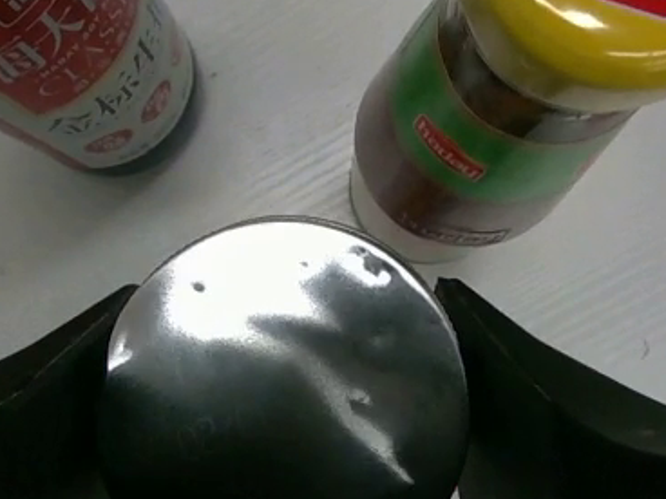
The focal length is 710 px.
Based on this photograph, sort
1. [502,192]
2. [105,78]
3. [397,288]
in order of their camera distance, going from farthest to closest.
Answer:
[105,78] > [502,192] > [397,288]

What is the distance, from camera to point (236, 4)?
264mm

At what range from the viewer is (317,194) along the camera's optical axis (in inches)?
10.22

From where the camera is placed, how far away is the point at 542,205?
0.460ft

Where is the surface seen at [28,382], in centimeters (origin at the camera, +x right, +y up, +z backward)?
(-4.0, -1.7, -9.2)

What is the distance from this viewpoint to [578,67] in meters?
0.075

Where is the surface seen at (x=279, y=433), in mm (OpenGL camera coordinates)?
(-7, -25, -100)

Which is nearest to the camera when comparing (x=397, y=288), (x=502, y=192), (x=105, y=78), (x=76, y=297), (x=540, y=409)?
(x=540, y=409)

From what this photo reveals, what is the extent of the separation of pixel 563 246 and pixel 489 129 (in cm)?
16.4

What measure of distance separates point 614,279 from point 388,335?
7.13 inches

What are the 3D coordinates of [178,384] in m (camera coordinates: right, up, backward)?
(-0.022, -0.019, -0.101)

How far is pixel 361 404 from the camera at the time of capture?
3.98 inches

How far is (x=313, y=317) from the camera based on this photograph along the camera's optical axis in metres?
0.102

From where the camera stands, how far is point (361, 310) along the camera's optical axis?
0.103 meters

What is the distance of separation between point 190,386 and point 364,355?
25 millimetres

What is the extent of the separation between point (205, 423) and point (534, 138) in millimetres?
62

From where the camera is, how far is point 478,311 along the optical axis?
0.400ft

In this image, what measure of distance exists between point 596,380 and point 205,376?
52 millimetres

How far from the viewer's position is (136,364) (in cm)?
10.2

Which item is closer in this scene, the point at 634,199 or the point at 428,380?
the point at 428,380

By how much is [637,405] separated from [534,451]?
0.043 ft

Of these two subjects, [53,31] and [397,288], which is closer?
[397,288]
